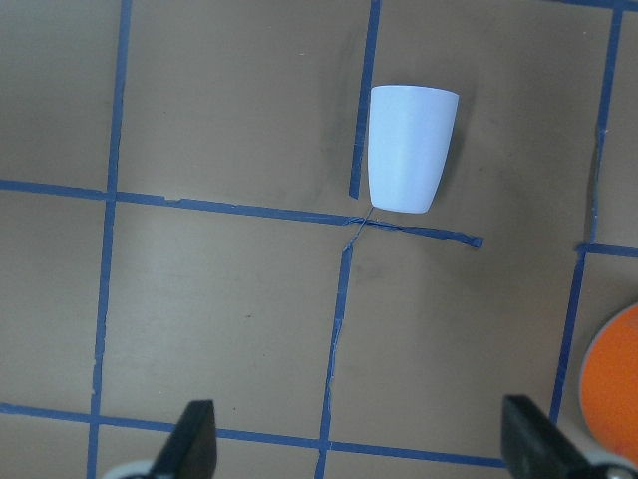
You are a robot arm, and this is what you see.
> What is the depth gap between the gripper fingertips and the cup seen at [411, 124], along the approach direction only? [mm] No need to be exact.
Roughly 245 mm.
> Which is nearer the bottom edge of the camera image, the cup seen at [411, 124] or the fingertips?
The fingertips.
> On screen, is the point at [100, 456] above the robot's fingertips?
No.
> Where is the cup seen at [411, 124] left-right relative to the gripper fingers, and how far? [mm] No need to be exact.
62 mm to the right.
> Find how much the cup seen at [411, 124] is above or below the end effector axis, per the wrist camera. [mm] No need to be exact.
131 mm up.
